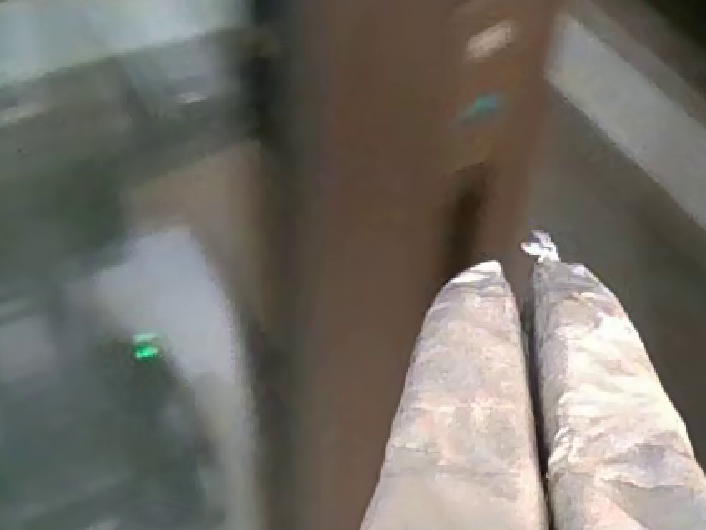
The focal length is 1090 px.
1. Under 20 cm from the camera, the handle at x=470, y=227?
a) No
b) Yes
a)
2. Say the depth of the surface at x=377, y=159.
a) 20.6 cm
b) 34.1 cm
b)
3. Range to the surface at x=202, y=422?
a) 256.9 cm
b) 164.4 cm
b)
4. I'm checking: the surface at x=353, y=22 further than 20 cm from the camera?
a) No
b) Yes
b)
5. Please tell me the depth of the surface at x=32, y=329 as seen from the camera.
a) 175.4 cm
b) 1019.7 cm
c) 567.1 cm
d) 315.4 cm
a)
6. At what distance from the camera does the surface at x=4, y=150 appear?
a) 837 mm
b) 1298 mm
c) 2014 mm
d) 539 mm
c)
